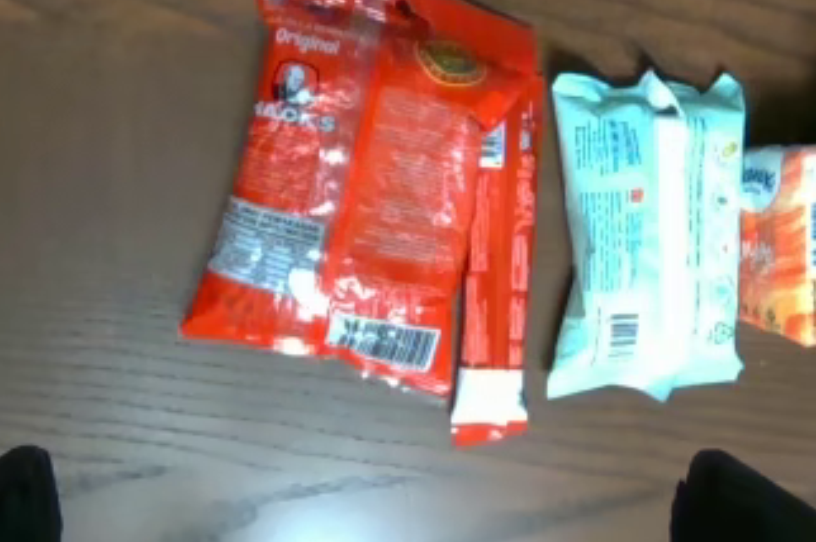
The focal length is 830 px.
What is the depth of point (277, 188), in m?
0.309
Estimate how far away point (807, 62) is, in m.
0.353
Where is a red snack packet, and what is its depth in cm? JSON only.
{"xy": [356, 178], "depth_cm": 30.7}
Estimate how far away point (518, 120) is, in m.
0.337
